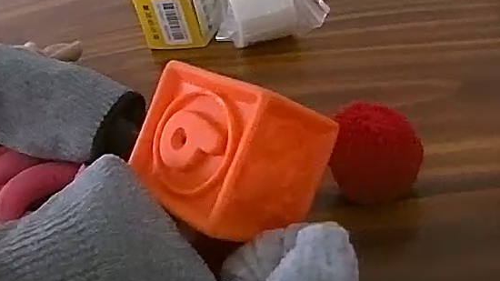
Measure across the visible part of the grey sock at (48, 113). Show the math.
Actual size ~ 4.7 cm
Opposite edges: (35, 157), (65, 61)
Size in pixels = sqrt((65 - 35)**2 + (157 - 61)**2) = 101 px
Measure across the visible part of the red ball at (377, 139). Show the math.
Actual size ~ 4.1 cm
Opposite edges: (372, 204), (381, 104)
Size in pixels = sqrt((381 - 372)**2 + (204 - 104)**2) = 100 px
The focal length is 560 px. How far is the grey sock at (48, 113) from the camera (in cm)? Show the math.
Distance from the camera = focal length * actual size / size in pixels = 560 * 4.7 / 101 = 26.1 cm
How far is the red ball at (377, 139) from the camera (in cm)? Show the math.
Distance from the camera = focal length * actual size / size in pixels = 560 * 4.1 / 100 = 23.0 cm
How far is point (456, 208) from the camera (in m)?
0.213
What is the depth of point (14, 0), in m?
0.568
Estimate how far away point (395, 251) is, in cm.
20.6
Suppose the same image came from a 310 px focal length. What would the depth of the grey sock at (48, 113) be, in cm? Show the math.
Distance from the camera = focal length * actual size / size in pixels = 310 * 4.7 / 101 = 14.4 cm
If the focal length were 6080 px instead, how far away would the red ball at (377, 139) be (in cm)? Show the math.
Distance from the camera = focal length * actual size / size in pixels = 6080 * 4.1 / 100 = 249.3 cm
